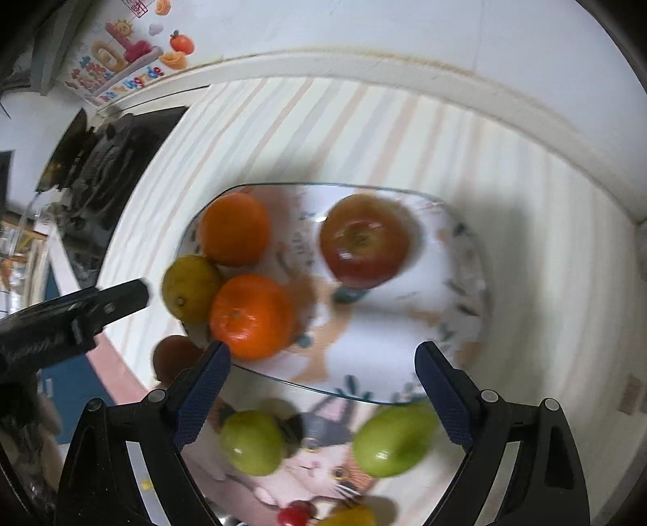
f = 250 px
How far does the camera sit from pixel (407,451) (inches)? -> around 4.8 in
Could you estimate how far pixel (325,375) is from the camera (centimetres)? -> around 17.3 cm
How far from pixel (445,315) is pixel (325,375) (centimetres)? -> around 9.9 cm
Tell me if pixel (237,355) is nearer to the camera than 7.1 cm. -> no
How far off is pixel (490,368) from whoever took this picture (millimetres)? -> around 161 mm
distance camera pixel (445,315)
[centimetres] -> around 16.9 cm
